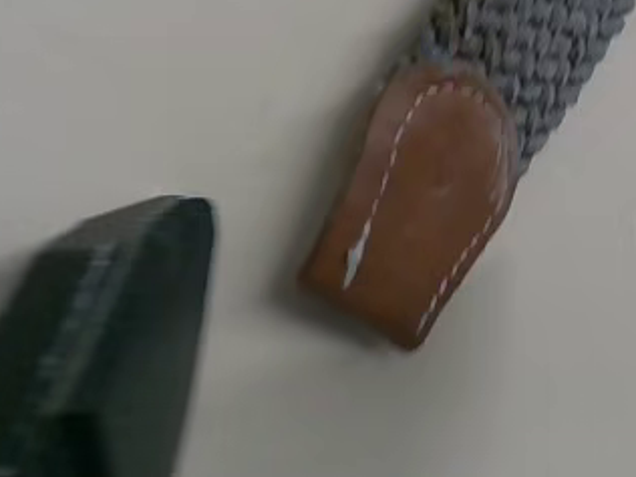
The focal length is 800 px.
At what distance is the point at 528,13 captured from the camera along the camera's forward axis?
11.1cm

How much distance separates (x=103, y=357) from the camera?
64 millimetres

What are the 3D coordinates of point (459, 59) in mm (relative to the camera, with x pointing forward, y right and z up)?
(106, 19, 24)

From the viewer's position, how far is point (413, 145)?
0.333ft

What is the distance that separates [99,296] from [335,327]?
50 mm

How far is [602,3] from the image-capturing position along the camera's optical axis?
11.8cm

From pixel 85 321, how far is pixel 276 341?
46mm

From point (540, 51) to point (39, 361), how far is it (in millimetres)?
82

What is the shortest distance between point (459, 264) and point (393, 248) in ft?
0.03

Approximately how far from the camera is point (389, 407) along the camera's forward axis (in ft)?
0.38

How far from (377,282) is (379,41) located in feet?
0.11

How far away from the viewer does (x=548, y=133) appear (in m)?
0.12

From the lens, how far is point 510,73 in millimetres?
110

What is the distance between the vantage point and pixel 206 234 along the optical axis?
8.2cm

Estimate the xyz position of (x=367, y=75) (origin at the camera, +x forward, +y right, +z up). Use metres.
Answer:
(0.111, 0.007, 0.023)

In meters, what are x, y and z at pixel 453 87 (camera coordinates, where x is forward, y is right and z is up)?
(0.103, 0.018, 0.020)

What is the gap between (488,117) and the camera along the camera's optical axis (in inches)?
4.13
